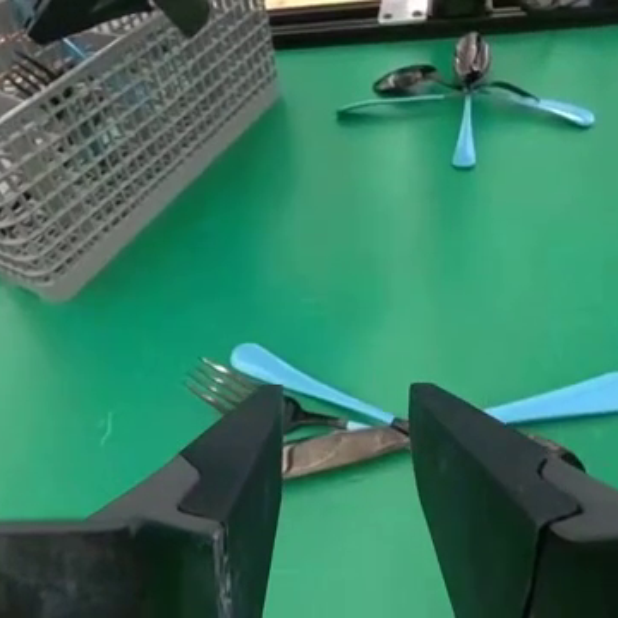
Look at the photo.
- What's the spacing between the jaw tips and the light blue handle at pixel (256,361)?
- About 232 mm
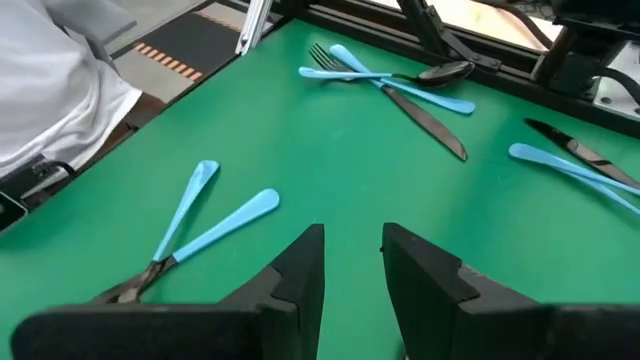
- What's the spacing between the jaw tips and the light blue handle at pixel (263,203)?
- About 192 mm
